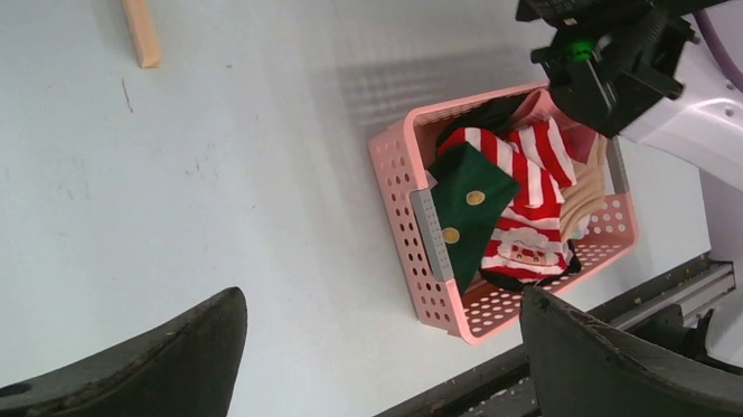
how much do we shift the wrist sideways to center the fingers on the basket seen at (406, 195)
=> Right by 0.8 in
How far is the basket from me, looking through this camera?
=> 16.9 in
